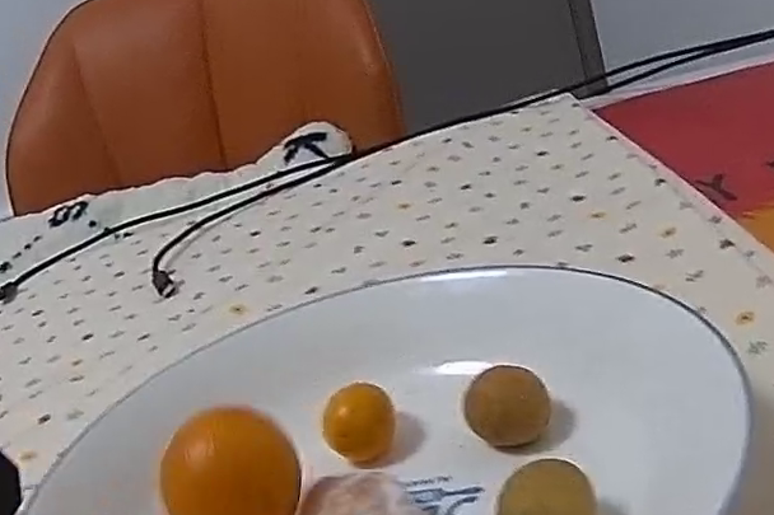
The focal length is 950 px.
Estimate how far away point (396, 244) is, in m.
0.481
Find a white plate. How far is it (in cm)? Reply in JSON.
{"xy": [648, 391], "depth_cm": 26.5}
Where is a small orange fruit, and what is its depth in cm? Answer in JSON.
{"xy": [231, 466], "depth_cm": 27.1}
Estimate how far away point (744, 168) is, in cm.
45.6
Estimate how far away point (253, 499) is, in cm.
27.0
